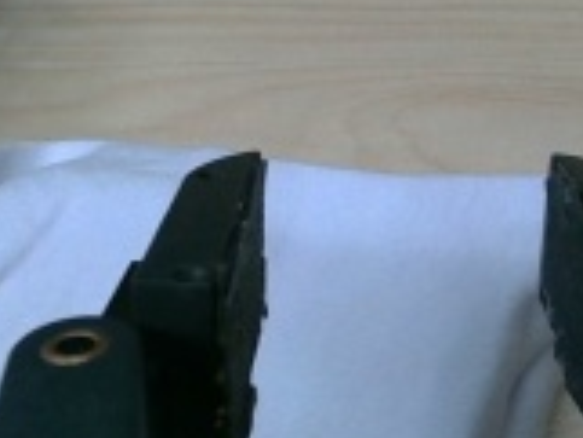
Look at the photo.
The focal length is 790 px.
### For the log: distance between pixel (367, 92) and pixel (573, 179)? [inches] No need to be exact. Number only.
5

### Tell me how far it is between pixel (512, 56) and pixel (208, 255). [inches] No need to be exact. Number only.
6

### How far from the camera would you say pixel (103, 168) is? [inches] No need to be exact. Number only.
8

### Is pixel (367, 92) nearer the camera than pixel (208, 255), or is it the reverse?
pixel (208, 255)

### In this picture, how far from the camera is pixel (161, 27)? [inches] No need to be exact. Number only.
10

### What's the camera depth reading for pixel (573, 179)? [inches] No need to be exact. Number only.
4

